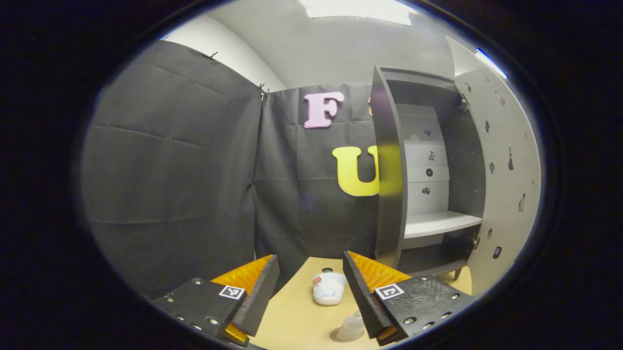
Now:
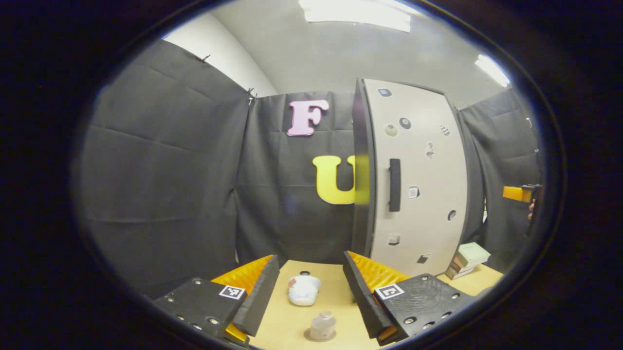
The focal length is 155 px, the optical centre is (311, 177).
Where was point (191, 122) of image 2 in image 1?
[203, 118]
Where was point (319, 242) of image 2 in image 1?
[341, 236]
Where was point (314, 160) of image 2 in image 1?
[334, 152]
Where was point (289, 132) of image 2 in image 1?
[306, 124]
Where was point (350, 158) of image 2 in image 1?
[371, 148]
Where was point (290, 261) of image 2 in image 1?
[311, 258]
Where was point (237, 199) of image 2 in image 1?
[255, 195]
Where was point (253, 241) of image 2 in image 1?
[273, 238]
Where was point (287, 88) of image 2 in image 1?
[298, 83]
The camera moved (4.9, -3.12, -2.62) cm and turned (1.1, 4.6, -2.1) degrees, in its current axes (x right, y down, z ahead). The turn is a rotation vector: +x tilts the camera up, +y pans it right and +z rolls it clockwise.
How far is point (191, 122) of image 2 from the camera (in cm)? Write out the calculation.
Same point in image 1: (203, 118)
Lens distortion: too large to triangulate
Estimated depth ≈ 61.6 cm
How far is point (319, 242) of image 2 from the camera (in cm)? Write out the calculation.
Same point in image 1: (341, 236)
Lens distortion: too large to triangulate
Estimated depth ≈ 86.1 cm
